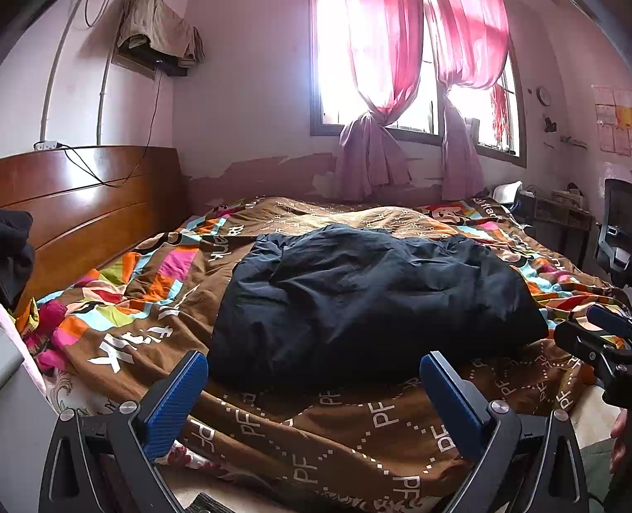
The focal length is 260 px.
In this image, which is closer: point (x=176, y=324) or point (x=391, y=185)?
(A) point (x=391, y=185) (B) point (x=176, y=324)
-> B
Report the point-to-point distance between point (x=391, y=185) and point (x=326, y=101).
(A) 1.2 ft (B) 2.3 ft (C) 0.6 ft (D) 0.3 ft
-> B
which one closer to camera, point (x=174, y=377) or point (x=326, y=101)?
(A) point (x=174, y=377) (B) point (x=326, y=101)
-> A
Now find how far point (x=290, y=140) is from point (x=279, y=164).
(A) 1.2 ft (B) 0.3 ft (C) 0.1 ft (D) 0.6 ft
-> D
